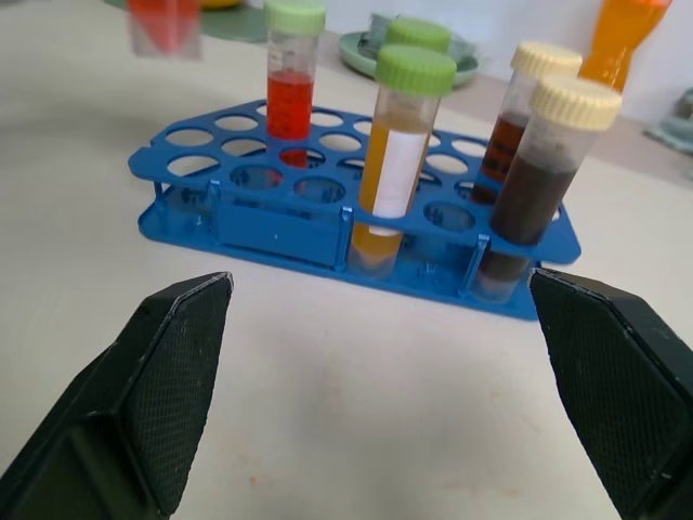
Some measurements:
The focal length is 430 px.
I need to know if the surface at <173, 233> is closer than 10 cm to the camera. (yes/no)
no
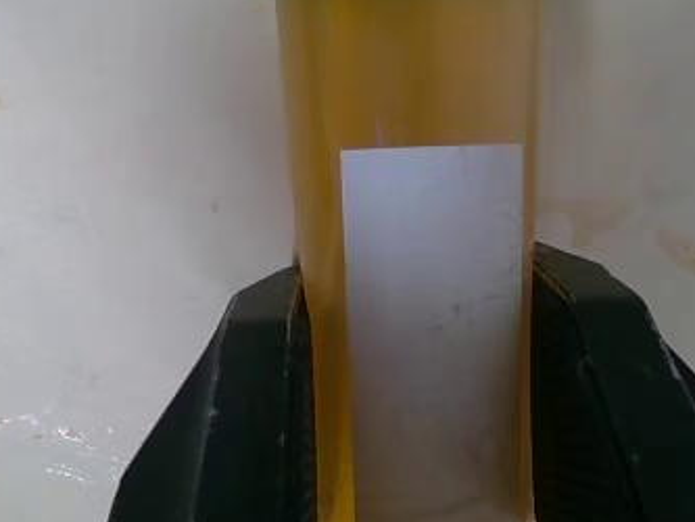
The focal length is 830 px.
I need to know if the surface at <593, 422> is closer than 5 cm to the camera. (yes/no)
no
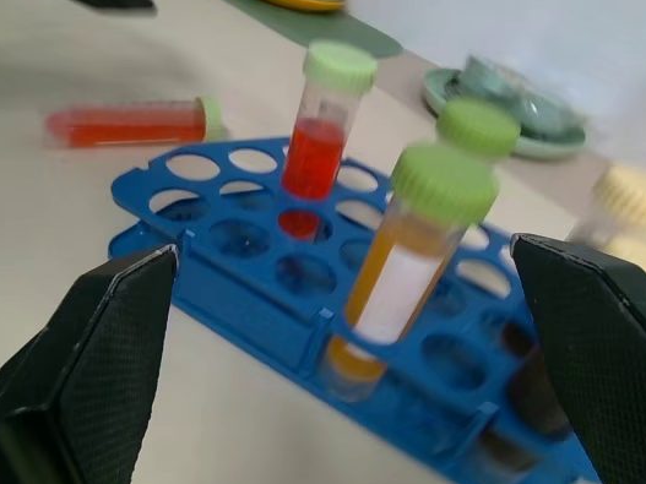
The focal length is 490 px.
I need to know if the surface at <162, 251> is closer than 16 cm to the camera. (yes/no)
yes
